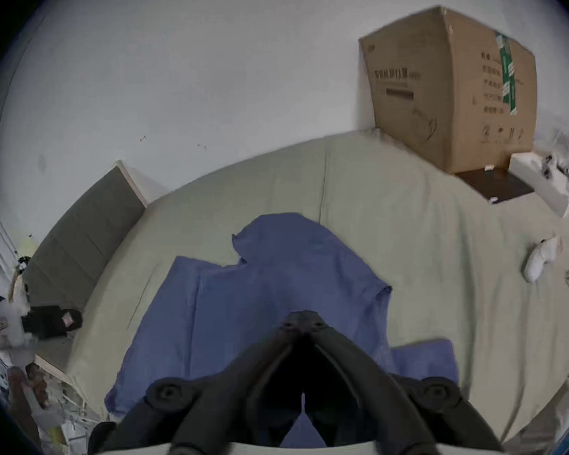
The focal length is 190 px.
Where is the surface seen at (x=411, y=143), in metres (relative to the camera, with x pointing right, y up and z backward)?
(0.461, 0.318, -0.570)

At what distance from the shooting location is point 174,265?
0.476 meters

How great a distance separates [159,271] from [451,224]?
29.35 inches

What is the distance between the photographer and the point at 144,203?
43.49 inches

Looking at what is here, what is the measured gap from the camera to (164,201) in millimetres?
996

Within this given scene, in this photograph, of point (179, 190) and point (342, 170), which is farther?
point (179, 190)

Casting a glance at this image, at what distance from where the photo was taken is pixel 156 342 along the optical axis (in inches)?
11.73

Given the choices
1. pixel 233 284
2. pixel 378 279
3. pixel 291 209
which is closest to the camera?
pixel 378 279

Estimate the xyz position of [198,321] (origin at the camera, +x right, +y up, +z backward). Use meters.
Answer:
(-0.166, -0.174, -0.317)

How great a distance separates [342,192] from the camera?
1.576 ft

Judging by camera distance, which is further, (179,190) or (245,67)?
(179,190)

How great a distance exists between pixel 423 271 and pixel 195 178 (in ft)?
3.829

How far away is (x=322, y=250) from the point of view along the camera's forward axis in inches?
13.68

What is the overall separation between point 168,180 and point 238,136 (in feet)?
1.742

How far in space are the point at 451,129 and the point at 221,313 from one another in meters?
0.691

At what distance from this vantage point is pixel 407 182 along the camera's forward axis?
433 mm

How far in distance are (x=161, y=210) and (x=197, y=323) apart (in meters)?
0.799

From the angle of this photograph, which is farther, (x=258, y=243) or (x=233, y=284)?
(x=258, y=243)

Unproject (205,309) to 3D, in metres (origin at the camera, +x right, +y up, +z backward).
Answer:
(-0.155, -0.156, -0.335)

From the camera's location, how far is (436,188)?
0.381 m

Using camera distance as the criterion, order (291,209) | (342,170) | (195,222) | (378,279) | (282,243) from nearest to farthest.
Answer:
(378,279)
(282,243)
(291,209)
(342,170)
(195,222)

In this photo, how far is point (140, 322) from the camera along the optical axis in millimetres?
356

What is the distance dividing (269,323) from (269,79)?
3.182 ft
